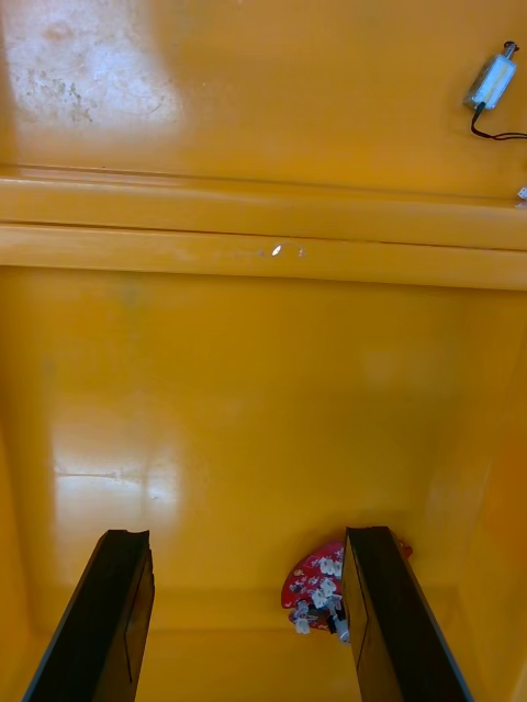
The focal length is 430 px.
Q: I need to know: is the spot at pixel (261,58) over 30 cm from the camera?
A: no
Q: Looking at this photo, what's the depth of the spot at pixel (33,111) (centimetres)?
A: 19.7 cm
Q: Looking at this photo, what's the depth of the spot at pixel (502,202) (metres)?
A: 0.207 m
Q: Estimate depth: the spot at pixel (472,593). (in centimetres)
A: 29.5 cm
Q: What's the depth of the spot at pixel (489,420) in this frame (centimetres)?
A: 26.4 cm
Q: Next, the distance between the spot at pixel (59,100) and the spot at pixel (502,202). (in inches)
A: 8.4 in
